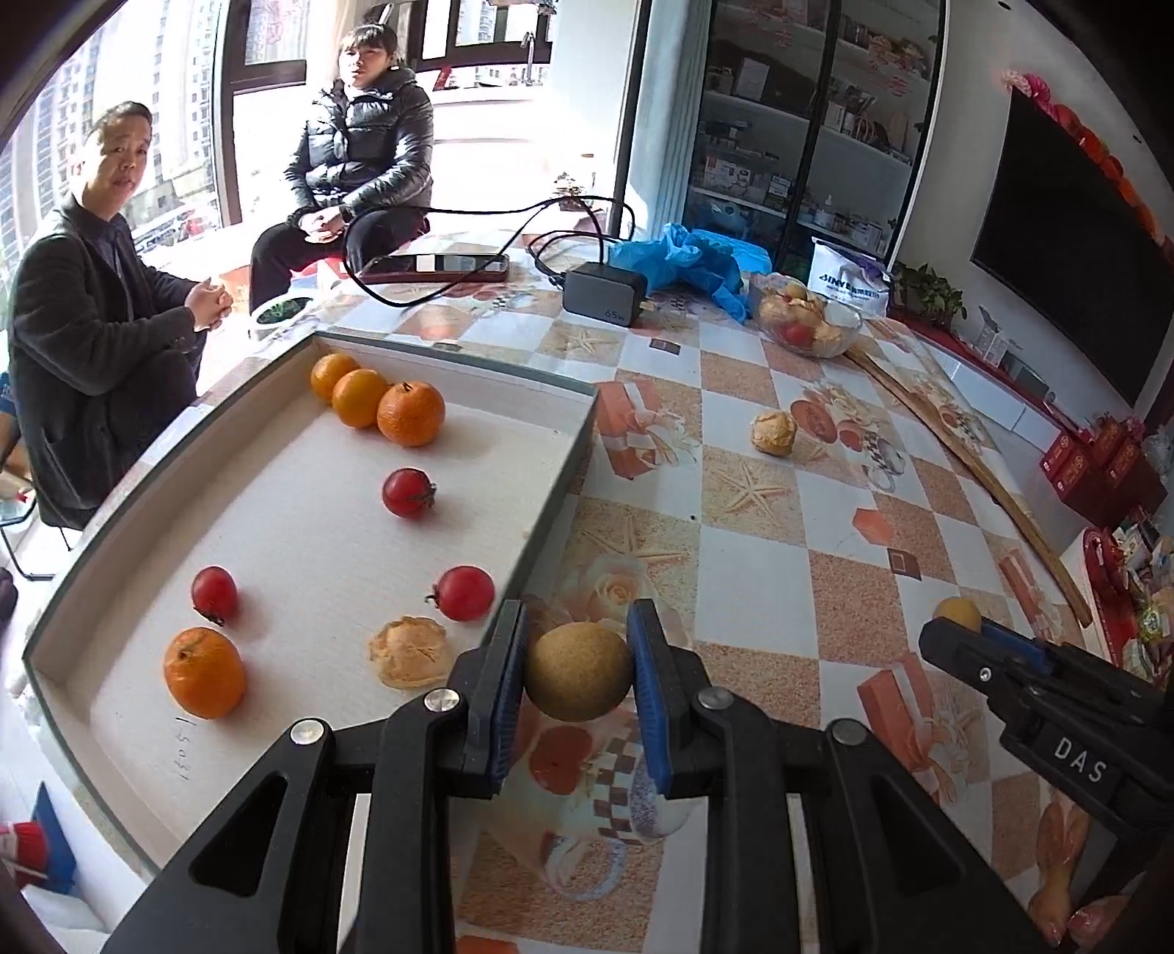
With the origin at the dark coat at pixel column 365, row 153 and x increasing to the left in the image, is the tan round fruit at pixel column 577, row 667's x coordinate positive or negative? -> negative
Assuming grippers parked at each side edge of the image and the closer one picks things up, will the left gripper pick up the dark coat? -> yes
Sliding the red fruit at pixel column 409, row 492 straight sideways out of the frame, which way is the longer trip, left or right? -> right
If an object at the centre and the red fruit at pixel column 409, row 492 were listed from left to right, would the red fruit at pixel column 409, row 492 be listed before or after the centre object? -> before
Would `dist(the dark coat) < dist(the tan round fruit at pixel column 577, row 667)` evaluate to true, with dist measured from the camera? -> no
